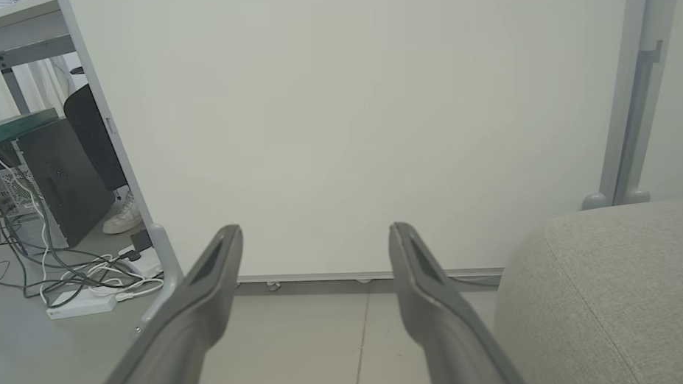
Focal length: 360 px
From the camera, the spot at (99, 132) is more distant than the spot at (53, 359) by 40.9 cm.
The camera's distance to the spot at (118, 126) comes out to 70.5 cm.
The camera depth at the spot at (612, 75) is 60.2 cm.
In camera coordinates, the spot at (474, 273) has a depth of 80.3 cm.
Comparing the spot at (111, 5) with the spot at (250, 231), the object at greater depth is the spot at (250, 231).
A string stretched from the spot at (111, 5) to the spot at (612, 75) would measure 86.7 cm.
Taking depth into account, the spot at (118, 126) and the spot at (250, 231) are 35.4 cm apart.
